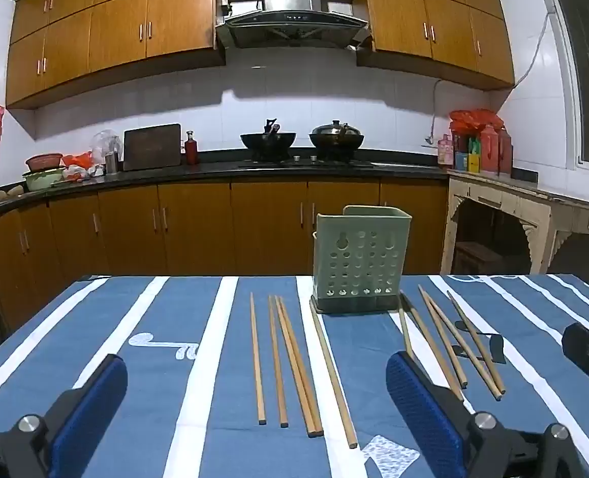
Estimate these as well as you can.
Input: Depth to the green holder at [359, 259], please. (Unit: m) Return JSON.
Output: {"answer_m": 0.43}
Input: Depth to the table at [5, 386], please. (Unit: m) Return JSON.
Output: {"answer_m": 0.22}
Input: Depth to pixel [259, 113], please. (Unit: m) Return JSON.
Output: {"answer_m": 1.97}
Input: Depth to pixel [41, 52], please. (Unit: m) Return JSON.
Output: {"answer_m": 1.34}
Input: Depth to pixel [251, 247], please. (Unit: m) Return JSON.
Output: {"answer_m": 1.63}
Input: Depth to pixel [430, 198], please. (Unit: m) Return JSON.
Output: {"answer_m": 1.60}
Input: Depth estimate for pixel [426, 145], please. (Unit: m) Return JSON.
Output: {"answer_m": 2.09}
Input: pixel [61, 92] further from lens than pixel [413, 290]
Return JSON.
Output: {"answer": true}
